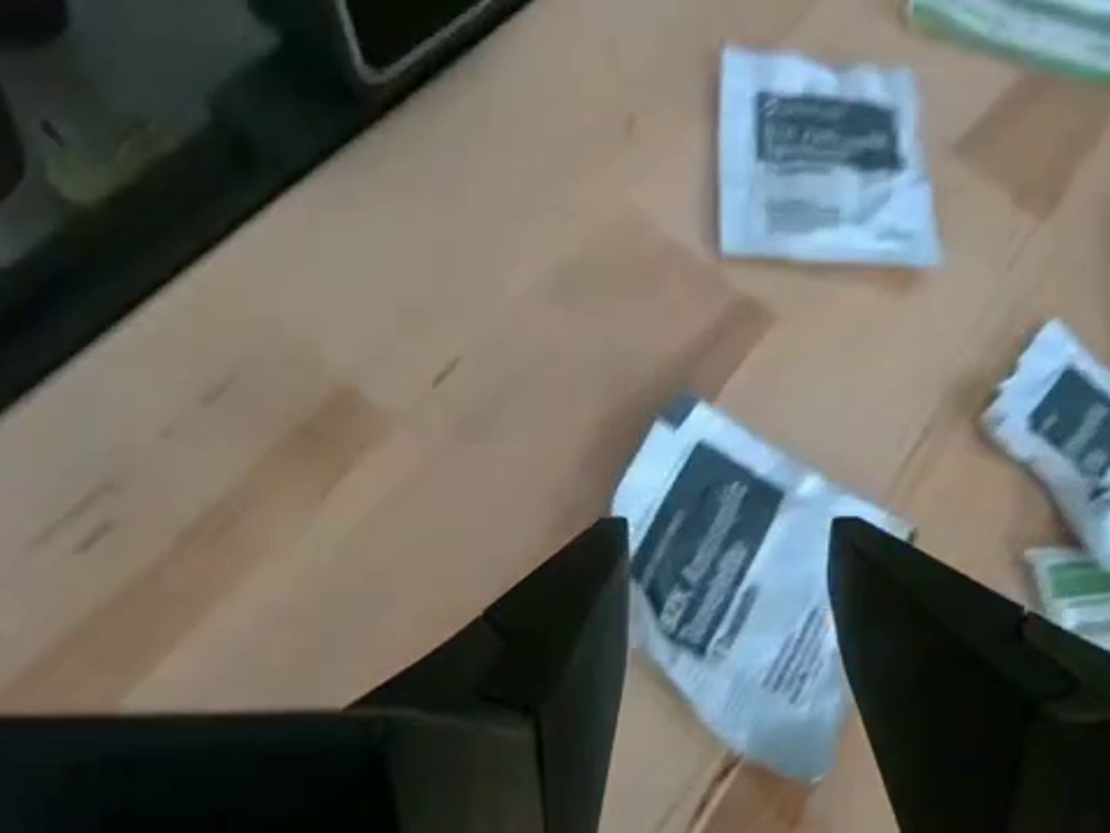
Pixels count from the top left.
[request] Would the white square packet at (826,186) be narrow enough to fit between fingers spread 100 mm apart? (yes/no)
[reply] yes
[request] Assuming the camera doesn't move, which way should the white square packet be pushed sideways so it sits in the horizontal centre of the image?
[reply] left
